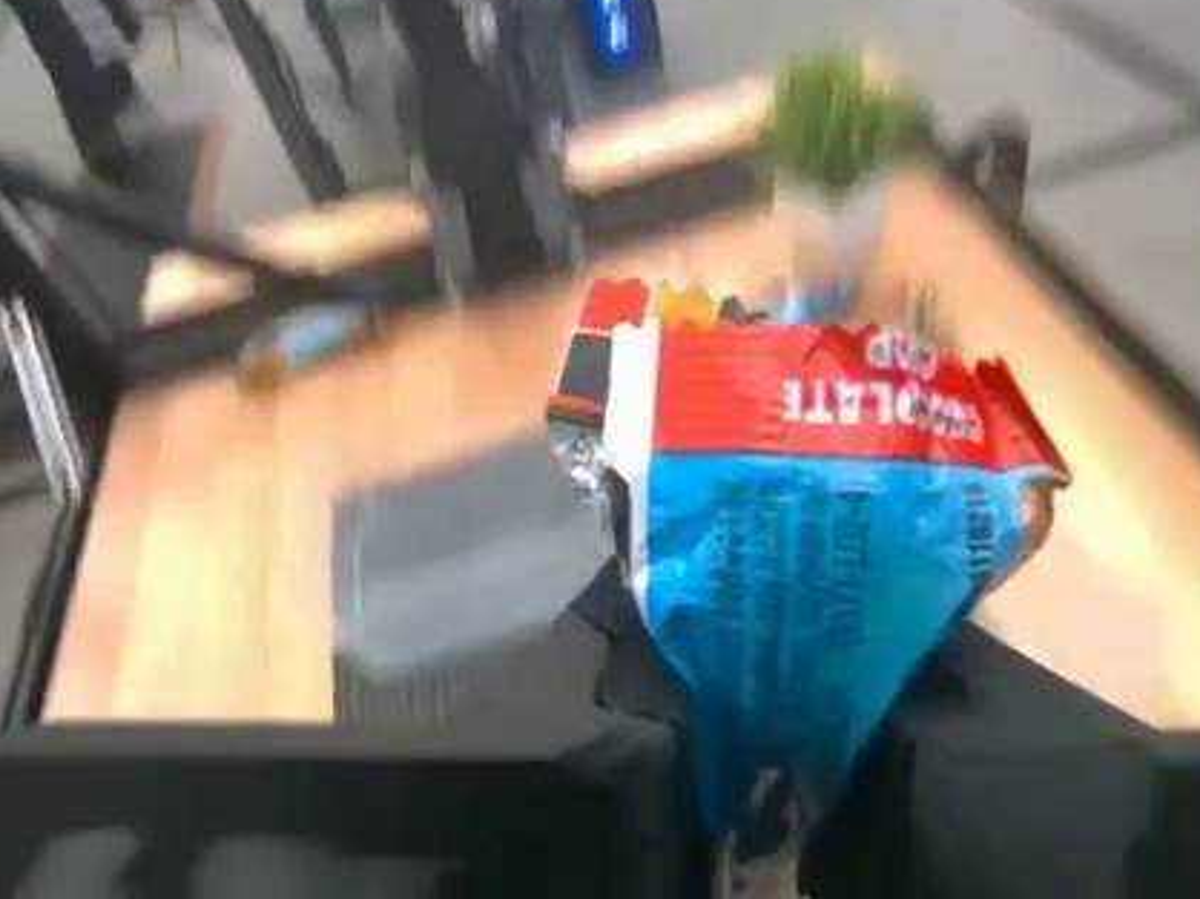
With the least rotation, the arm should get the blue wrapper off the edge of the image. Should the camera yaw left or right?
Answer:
Left
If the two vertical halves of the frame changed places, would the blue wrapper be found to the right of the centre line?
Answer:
No
